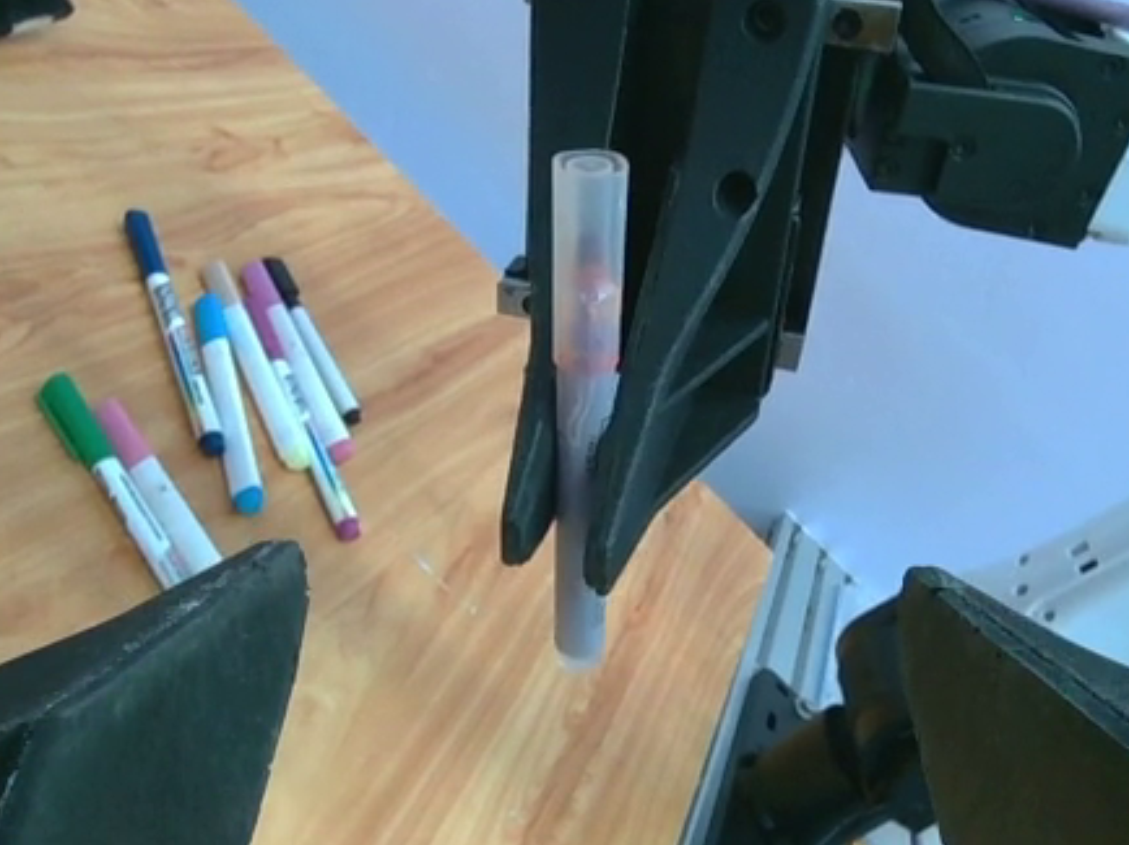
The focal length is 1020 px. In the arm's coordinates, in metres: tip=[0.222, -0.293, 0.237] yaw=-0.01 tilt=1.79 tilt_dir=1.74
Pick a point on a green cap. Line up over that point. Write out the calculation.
Green cap: at (61, 401)
Spot straight below the gripper: below the image
Error right in the image: about -0.098 m
Error up in the image: about 0.211 m
Image right, in the arm's axes = (cos(yaw), sin(yaw)) = (cos(-0.01), sin(-0.01)) = (1.000, -0.010)
Image up, in the arm's axes = (-sin(yaw), cos(yaw)) = (0.010, 1.000)
Move = error right * image right + error up * image up = -0.098 * (1.000, -0.010) + 0.211 * (0.010, 1.000) = (-0.096, 0.212) m
Target = tip + move = (0.222, -0.293) + (-0.096, 0.212) = (0.126, -0.081) m
Distance to move = sqrt((-0.096)^2 + 0.212^2) = 0.233 m
Lined up already (within 0.02 m)? 0.233 >= 0.02, so no
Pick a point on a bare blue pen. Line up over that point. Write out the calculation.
Bare blue pen: at (136, 224)
Spot straight below the gripper: below the image
Error right in the image: about -0.124 m
Error up in the image: about 0.339 m
Image right, in the arm's axes = (cos(yaw), sin(yaw)) = (cos(-0.01), sin(-0.01)) = (1.000, -0.010)
Image up, in the arm's axes = (-sin(yaw), cos(yaw)) = (0.010, 1.000)
Move = error right * image right + error up * image up = -0.124 * (1.000, -0.010) + 0.339 * (0.010, 1.000) = (-0.121, 0.340) m
Target = tip + move = (0.222, -0.293) + (-0.121, 0.340) = (0.101, 0.047) m
Distance to move = sqrt((-0.121)^2 + 0.340^2) = 0.361 m
Lined up already (within 0.02 m)? 0.361 >= 0.02, so no
